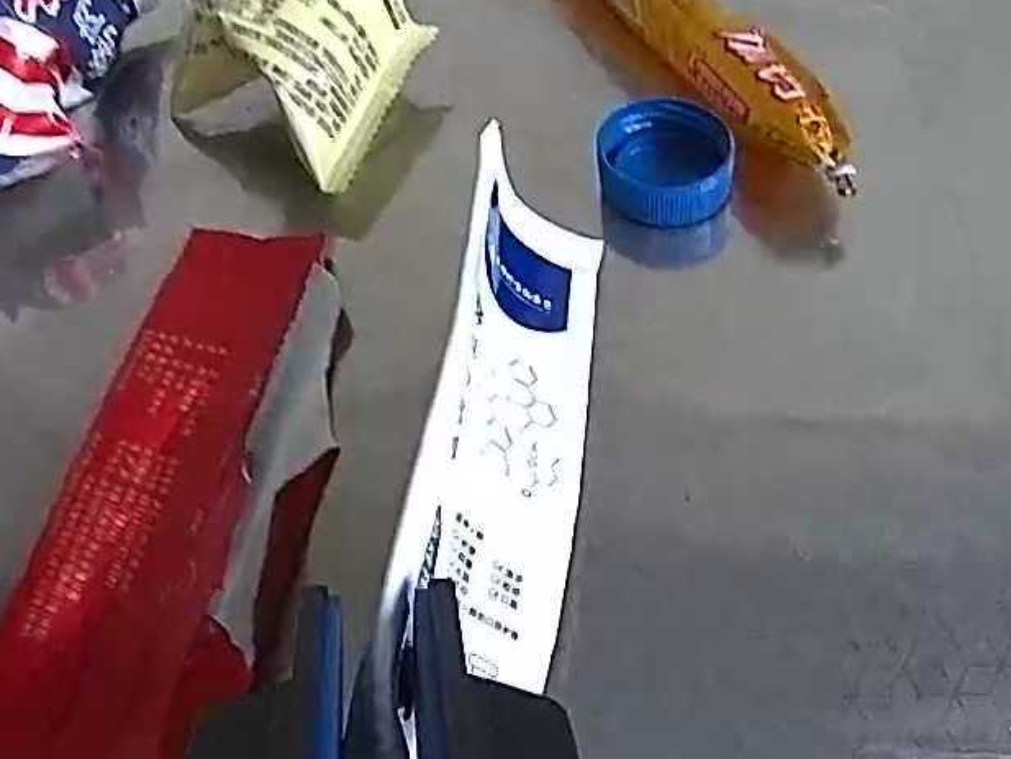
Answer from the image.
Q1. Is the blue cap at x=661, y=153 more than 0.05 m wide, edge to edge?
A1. no

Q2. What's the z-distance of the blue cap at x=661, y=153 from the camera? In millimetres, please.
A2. 228 mm

